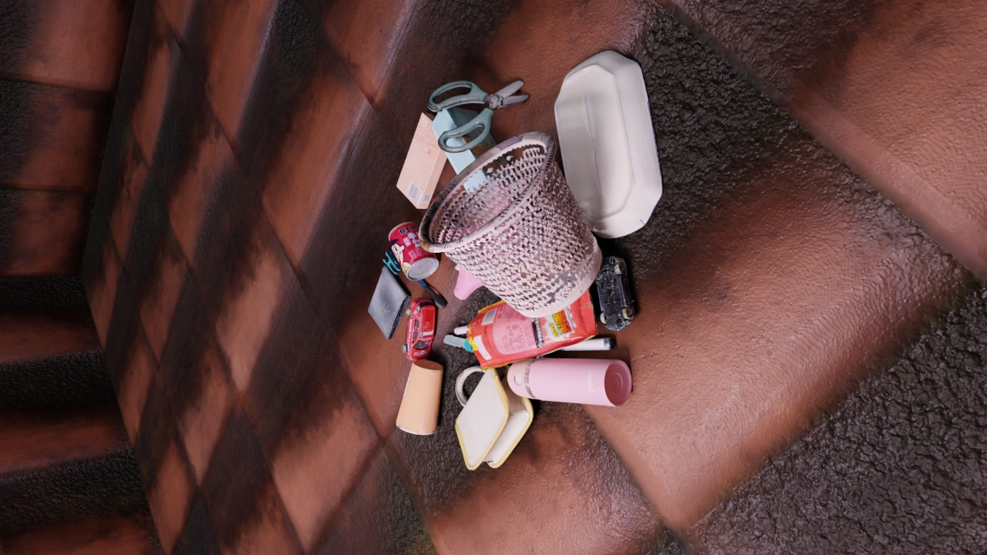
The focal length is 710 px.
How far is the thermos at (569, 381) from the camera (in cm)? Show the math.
Edges: (507, 380), (632, 383)
Physical span parallel to the image plane ≈ 18.6 cm
Apparent span = √((632 − 507)² + (383 − 380)²) = 125 px
Distance from the camera = focal length × physical span ÷ apparent span = 710 × 18.6 ÷ 125 = 105.6 cm
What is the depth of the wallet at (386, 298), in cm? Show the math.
Edges: (383, 266), (387, 339)
Physical span parallel to the image plane ≈ 14.8 cm
Apparent span = √((387 − 383)² + (339 − 266)²) = 73 px
Distance from the camera = focal length × physical span ÷ apparent span = 710 × 14.8 ÷ 73 = 143.9 cm
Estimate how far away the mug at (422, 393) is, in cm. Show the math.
Edges: (430, 360), (414, 434)
Physical span parallel to the image plane ≈ 14.1 cm
Apparent span = √((430 − 414)² + (434 − 360)²) = 76 px
Distance from the camera = focal length × physical span ÷ apparent span = 710 × 14.1 ÷ 76 = 131.7 cm
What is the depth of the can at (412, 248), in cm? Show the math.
Edges: (395, 226), (427, 277)
Physical span parallel to the image plane ≈ 11.2 cm
Apparent span = √((427 − 395)² + (277 − 226)²) = 60 px
Distance from the camera = focal length × physical span ÷ apparent span = 710 × 11.2 ÷ 60 = 132.5 cm
